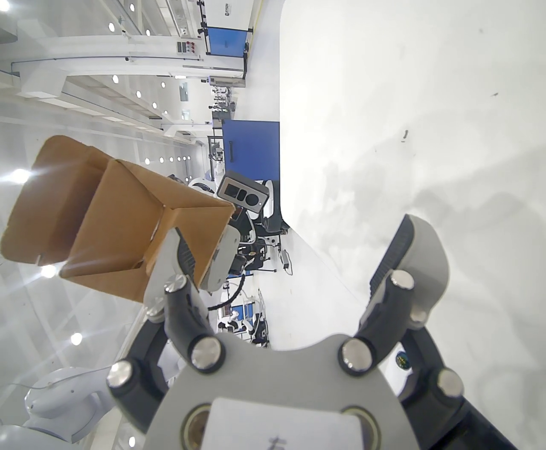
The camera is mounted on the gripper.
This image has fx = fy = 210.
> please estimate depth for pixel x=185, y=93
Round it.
Around 5.85 m
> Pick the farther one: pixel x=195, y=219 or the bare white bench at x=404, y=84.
The bare white bench at x=404, y=84
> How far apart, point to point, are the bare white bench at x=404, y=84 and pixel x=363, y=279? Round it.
Around 0.23 m
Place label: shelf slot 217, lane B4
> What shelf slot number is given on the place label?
Slot 217
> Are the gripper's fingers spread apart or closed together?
The gripper is open, with its fingers spread apart.
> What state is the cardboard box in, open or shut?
Open
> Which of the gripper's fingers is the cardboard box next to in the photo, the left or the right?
The left finger
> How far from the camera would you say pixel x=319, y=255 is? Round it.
Around 0.40 m
